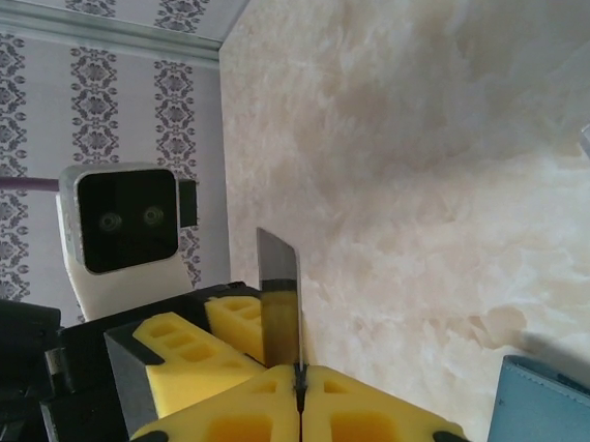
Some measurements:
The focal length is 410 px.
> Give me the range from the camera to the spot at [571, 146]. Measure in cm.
Approximately 20.7 centimetres.
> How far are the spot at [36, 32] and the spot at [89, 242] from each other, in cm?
roughly 67.5 centimetres
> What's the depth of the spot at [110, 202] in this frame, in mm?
The depth is 165 millimetres.
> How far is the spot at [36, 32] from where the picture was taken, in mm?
660 millimetres.
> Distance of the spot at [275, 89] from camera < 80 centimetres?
Yes
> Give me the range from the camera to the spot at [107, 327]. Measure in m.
Its depth is about 0.161 metres.
